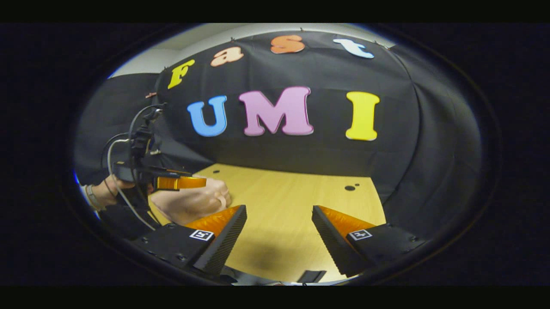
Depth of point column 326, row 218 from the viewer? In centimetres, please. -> 11.2 centimetres
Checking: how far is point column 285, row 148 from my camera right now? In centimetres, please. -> 68.2 centimetres
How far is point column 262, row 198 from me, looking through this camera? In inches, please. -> 22.6 inches
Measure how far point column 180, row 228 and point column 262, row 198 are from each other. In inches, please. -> 20.5 inches
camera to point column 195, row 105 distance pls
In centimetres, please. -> 66.3 centimetres
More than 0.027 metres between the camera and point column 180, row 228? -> yes
